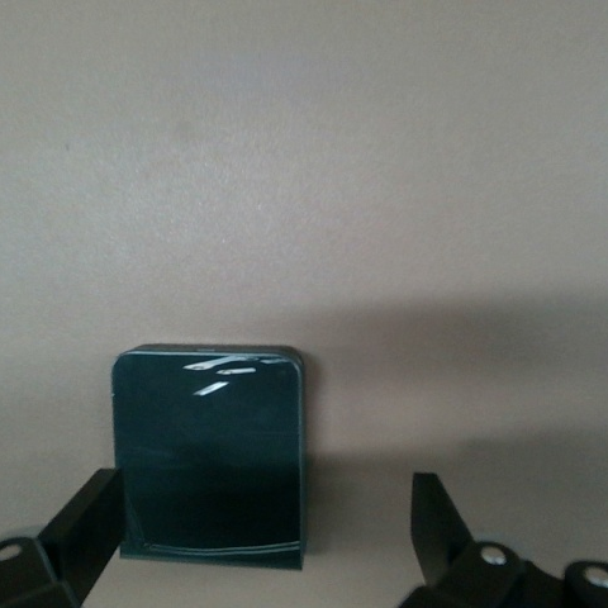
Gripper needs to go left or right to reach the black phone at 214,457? Left
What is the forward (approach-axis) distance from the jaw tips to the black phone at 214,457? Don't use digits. Twenty-one millimetres
